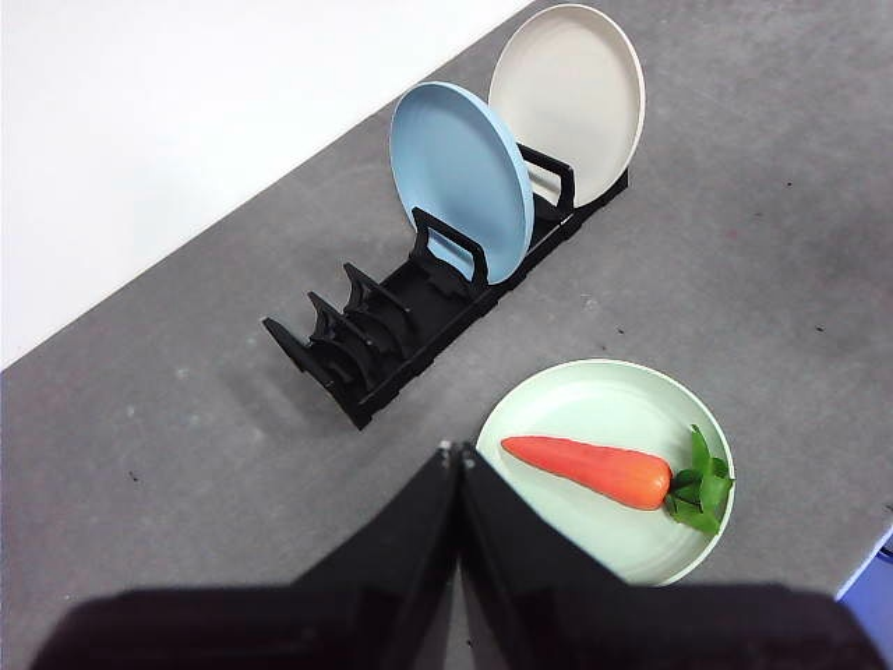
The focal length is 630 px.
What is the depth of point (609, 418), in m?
0.549
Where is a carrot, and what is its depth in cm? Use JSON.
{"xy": [634, 478], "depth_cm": 48.2}
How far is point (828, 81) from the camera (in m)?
0.745
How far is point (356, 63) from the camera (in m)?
0.869
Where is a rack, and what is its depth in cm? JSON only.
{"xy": [364, 356], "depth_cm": 62.9}
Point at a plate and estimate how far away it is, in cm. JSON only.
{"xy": [456, 164], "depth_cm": 62.3}
